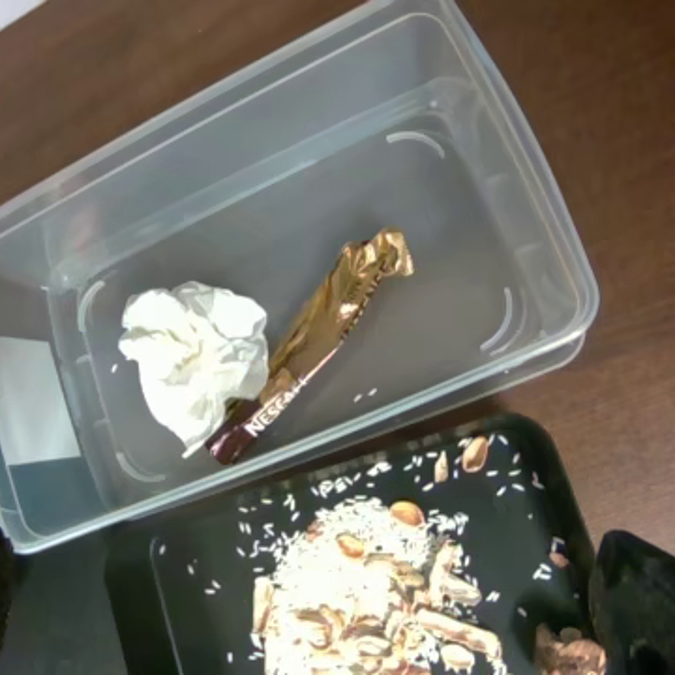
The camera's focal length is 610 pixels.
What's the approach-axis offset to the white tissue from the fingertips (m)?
0.250
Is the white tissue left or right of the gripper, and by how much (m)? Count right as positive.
-0.062
